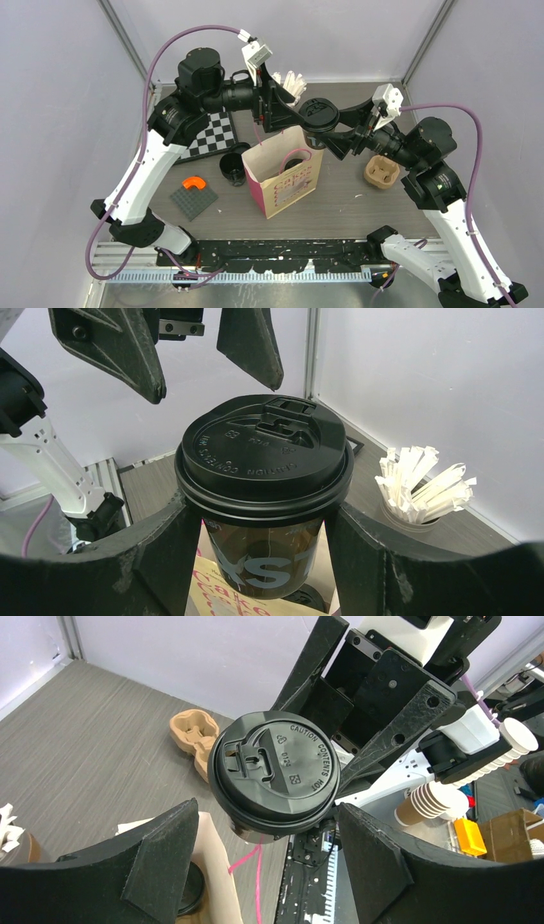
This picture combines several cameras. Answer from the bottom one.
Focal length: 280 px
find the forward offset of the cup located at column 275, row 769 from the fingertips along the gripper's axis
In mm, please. 29
